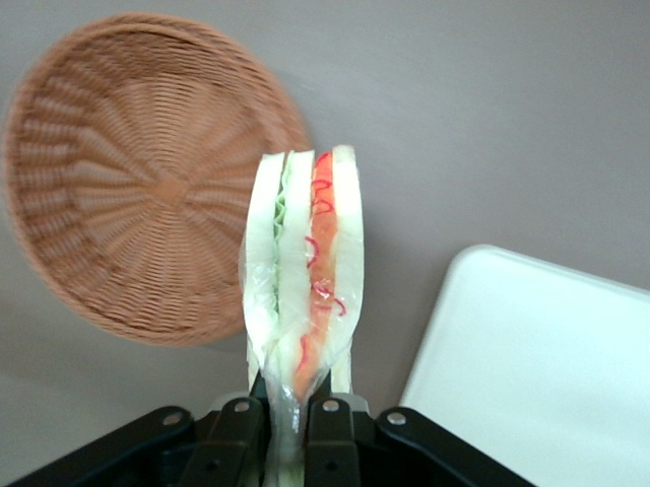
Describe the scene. A black gripper holds a sandwich in clear plastic wrap above a plain grey surface. A round brown wicker basket sits at the upper left, and part of a white object with a rounded corner is visible at the lower right.
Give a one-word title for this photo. Sandwich
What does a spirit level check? Whether a surface is level or plumb
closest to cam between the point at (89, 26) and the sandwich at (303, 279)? The sandwich at (303, 279).
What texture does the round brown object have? Woven, like wicker
